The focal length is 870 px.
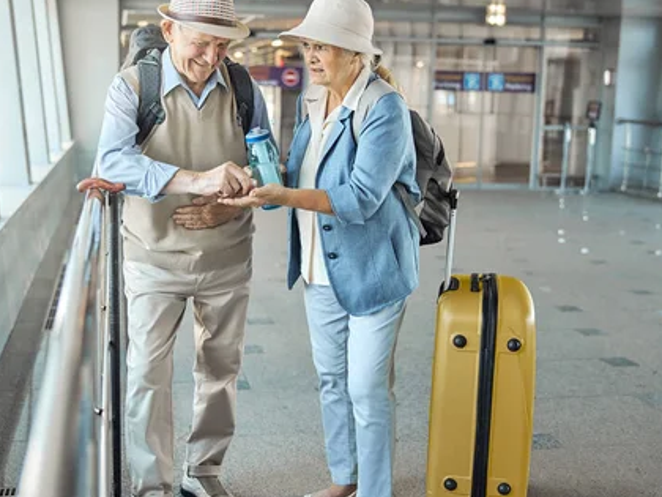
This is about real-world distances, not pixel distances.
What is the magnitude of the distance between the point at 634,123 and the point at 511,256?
832cm

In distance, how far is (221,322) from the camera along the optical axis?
2.99 metres

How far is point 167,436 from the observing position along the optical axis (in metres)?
2.86

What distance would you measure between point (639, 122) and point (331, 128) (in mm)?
14092

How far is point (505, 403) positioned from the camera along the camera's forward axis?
9.36ft

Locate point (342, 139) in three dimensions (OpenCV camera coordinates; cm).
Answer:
(4, -33, 268)

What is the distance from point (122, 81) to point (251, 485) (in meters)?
1.59

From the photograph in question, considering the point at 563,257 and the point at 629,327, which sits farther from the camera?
the point at 563,257

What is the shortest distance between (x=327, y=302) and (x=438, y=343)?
39cm

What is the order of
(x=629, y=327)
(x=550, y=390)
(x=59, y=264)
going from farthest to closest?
1. (x=59, y=264)
2. (x=629, y=327)
3. (x=550, y=390)

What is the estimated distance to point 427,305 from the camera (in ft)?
21.6

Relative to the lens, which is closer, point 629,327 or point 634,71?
point 629,327

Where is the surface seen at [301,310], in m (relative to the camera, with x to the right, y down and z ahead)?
(-0.21, 0.45, 6.35)

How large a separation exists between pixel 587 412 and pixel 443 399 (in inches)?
66.1

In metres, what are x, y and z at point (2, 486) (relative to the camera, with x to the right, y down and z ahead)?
(-1.24, 0.90, 3.28)

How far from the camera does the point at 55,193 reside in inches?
387

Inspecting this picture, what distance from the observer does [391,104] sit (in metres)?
2.62

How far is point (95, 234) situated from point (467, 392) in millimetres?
1478

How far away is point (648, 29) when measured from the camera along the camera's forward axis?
15.8 m

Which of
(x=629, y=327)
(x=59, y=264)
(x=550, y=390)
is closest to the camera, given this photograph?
(x=550, y=390)

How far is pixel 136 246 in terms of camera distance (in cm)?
285

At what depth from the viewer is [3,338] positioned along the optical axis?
4.99 m

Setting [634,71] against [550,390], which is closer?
[550,390]
